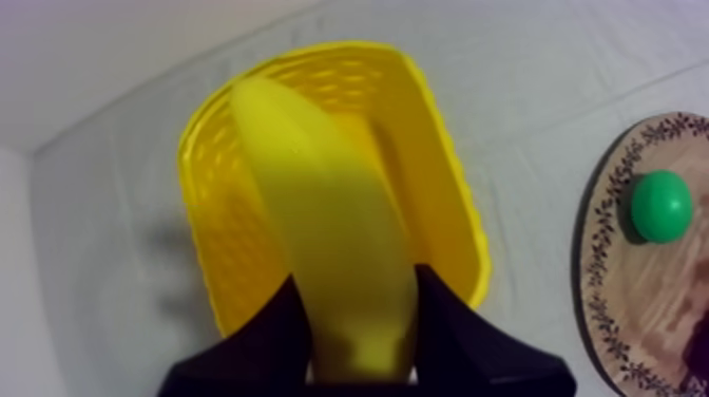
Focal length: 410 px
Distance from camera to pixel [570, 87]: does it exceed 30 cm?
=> yes
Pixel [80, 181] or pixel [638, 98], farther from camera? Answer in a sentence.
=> Seen from the camera, of pixel [80, 181] and pixel [638, 98] the further one is pixel [80, 181].
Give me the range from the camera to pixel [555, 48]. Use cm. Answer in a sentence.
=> The range from the camera to pixel [555, 48] is 38.1 cm.
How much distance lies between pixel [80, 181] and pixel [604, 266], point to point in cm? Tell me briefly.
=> Straight-line distance, pixel [80, 181] to pixel [604, 266]: 59.1 cm.
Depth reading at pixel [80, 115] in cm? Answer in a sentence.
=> Along the camera's viewing axis, pixel [80, 115] is 43.3 cm out.
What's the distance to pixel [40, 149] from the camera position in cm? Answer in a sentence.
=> Along the camera's viewing axis, pixel [40, 149] is 44.6 cm out.
